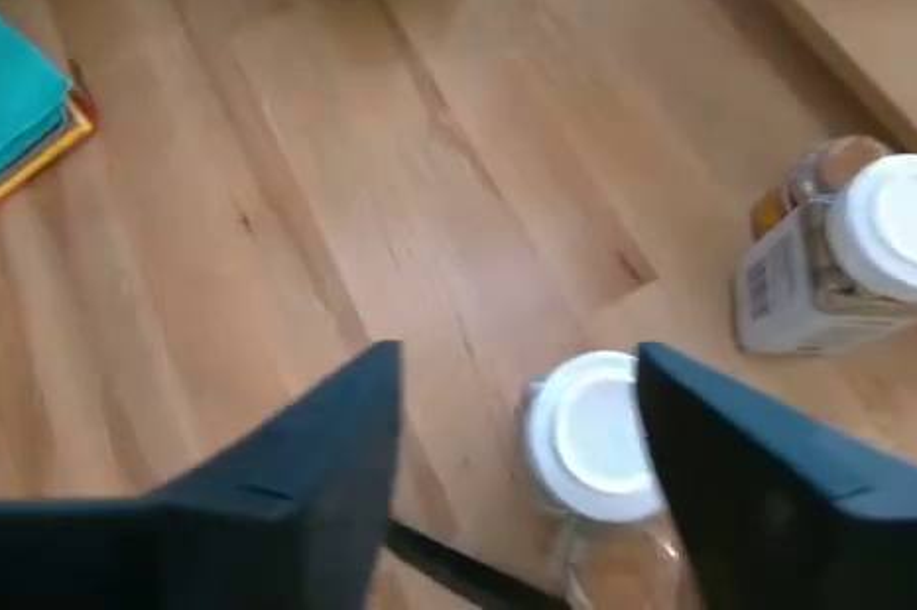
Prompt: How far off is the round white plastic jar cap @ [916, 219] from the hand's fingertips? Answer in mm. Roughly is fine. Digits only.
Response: 149

